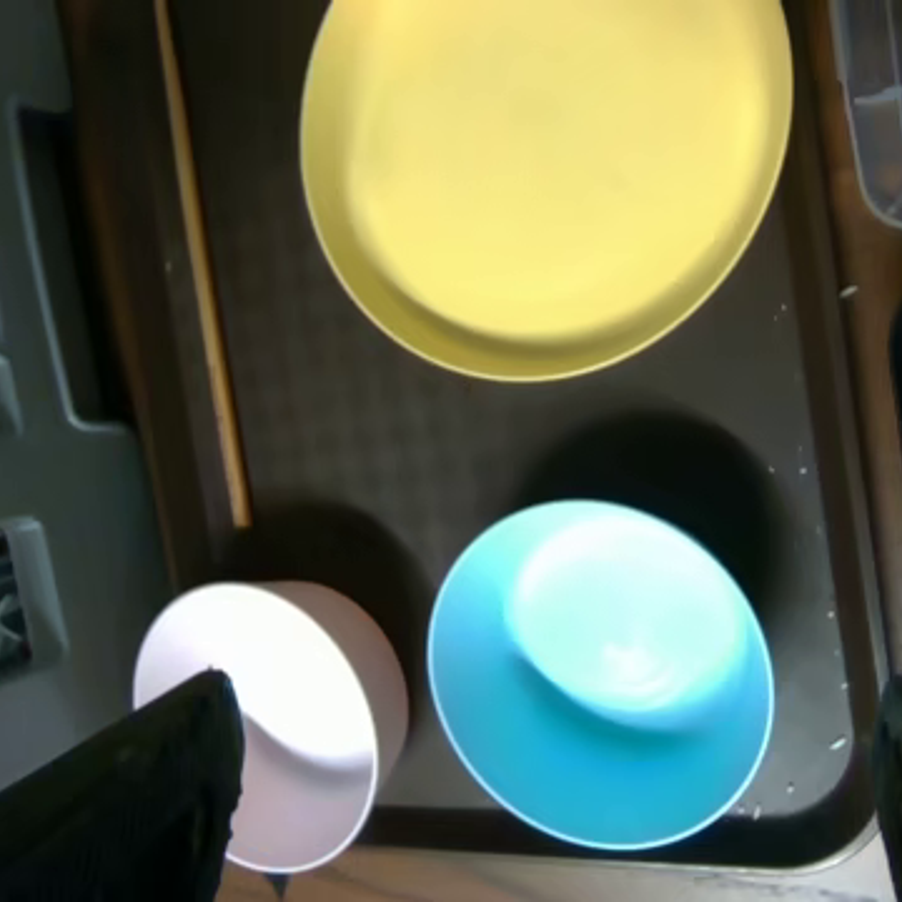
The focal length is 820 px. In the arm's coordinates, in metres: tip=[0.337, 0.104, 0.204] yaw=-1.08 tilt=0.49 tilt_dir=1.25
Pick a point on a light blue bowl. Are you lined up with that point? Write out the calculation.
Light blue bowl: pixel (595, 652)
Going straight down, the gripper lands at: (750, 500)
Error right in the image ~ -0.057 m
Error up in the image ~ -0.062 m
Image right, in the arm's axes = (cos(yaw), sin(yaw)) = (cos(-1.08), sin(-1.08)) = (0.471, -0.882)
Image up, in the arm's axes = (-sin(yaw), cos(yaw)) = (0.882, 0.471)
Move = error right * image right + error up * image up = -0.057 * (0.471, -0.882) + (-0.062) * (0.882, 0.471) = (-0.082, 0.021) m
Target = tip + move = (0.337, 0.104) + (-0.082, 0.021) = (0.255, 0.125) m
Distance to move = sqrt((-0.082)**2 + 0.021**2) = 0.085 m
Lined up (within 0.02 m)? 0.085 >= 0.02, so no
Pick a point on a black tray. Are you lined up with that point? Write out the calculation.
Black tray: pixel (399, 452)
Going straight down, the gripper lands at: (750, 500)
Error right in the image ~ -0.143 m
Error up in the image ~ 0.013 m
Image right, in the arm's axes = (cos(yaw), sin(yaw)) = (cos(-1.08), sin(-1.08)) = (0.471, -0.882)
Image up, in the arm's axes = (-sin(yaw), cos(yaw)) = (0.882, 0.471)
Move = error right * image right + error up * image up = -0.143 * (0.471, -0.882) + 0.013 * (0.882, 0.471) = (-0.056, 0.132) m
Target = tip + move = (0.337, 0.104) + (-0.056, 0.132) = (0.281, 0.236) m
Distance to move = sqrt((-0.056)**2 + 0.132**2) = 0.143 m
Lined up (within 0.02 m)? 0.143 >= 0.02, so no
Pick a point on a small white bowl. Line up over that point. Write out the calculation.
Small white bowl: pixel (311, 798)
Going straight down, the gripper lands at: (750, 500)
Error right in the image ~ -0.182 m
Error up in the image ~ -0.140 m
Image right, in the arm's axes = (cos(yaw), sin(yaw)) = (cos(-1.08), sin(-1.08)) = (0.471, -0.882)
Image up, in the arm's axes = (-sin(yaw), cos(yaw)) = (0.882, 0.471)
Move = error right * image right + error up * image up = -0.182 * (0.471, -0.882) + (-0.140) * (0.882, 0.471) = (-0.209, 0.095) m
Target = tip + move = (0.337, 0.104) + (-0.209, 0.095) = (0.128, 0.199) m
Distance to move = sqrt((-0.209)**2 + 0.095**2) = 0.230 m
Already lined up (within 0.02 m)? 0.230 >= 0.02, so no
